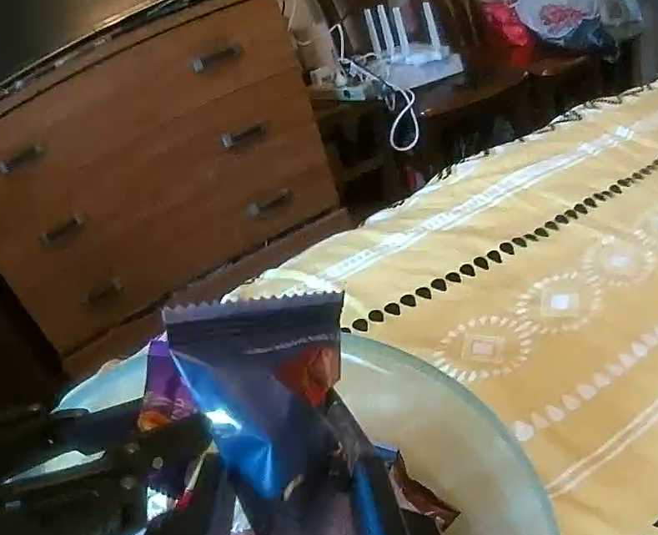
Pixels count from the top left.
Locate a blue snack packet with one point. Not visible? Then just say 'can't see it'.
(287, 437)
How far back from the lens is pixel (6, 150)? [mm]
854 millimetres.
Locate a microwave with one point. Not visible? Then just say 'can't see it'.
can't see it
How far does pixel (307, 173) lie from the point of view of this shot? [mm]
1218 millimetres.
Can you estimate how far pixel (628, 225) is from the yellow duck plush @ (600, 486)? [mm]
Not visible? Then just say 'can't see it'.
can't see it
